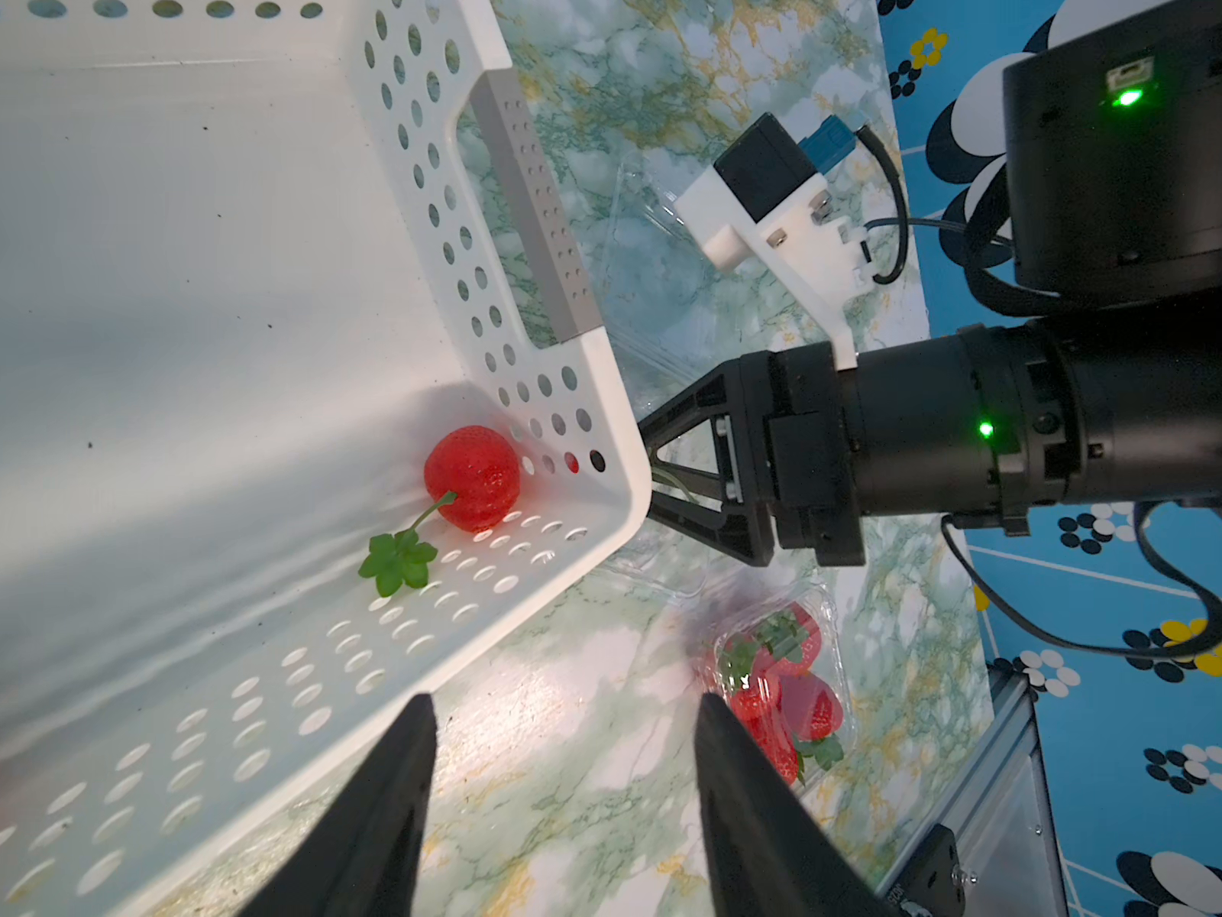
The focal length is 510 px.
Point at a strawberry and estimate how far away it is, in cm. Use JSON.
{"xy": [473, 466], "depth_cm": 21.0}
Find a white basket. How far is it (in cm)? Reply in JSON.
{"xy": [147, 338], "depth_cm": 17.2}
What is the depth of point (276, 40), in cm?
19.3
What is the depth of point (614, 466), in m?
0.18
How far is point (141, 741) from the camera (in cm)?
15.5
